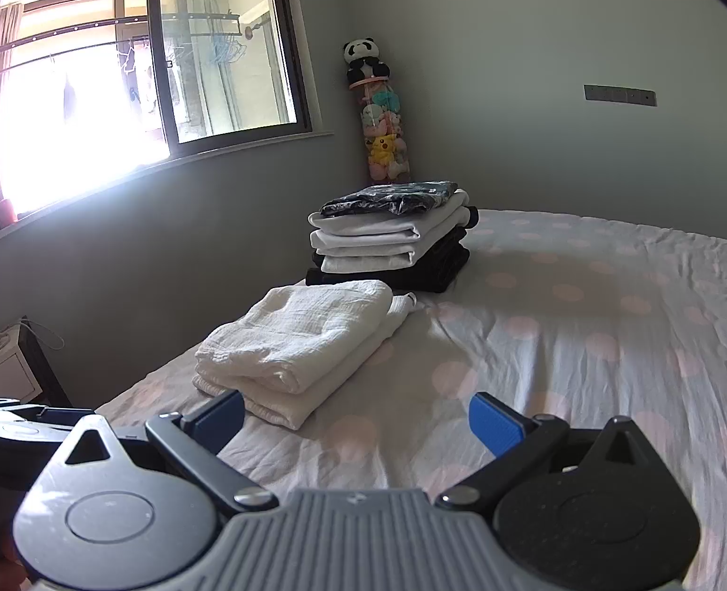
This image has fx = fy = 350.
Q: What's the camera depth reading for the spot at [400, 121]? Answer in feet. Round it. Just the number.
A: 7
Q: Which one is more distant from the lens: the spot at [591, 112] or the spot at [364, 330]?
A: spot at [591, 112]
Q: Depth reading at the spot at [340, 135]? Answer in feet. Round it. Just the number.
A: 7
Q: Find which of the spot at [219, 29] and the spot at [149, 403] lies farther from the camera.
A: spot at [219, 29]
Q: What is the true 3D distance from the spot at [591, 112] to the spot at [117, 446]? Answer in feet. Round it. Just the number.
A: 7
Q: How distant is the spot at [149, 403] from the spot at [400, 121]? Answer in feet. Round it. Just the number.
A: 7
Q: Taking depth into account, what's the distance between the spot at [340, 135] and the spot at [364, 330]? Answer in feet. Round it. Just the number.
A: 6
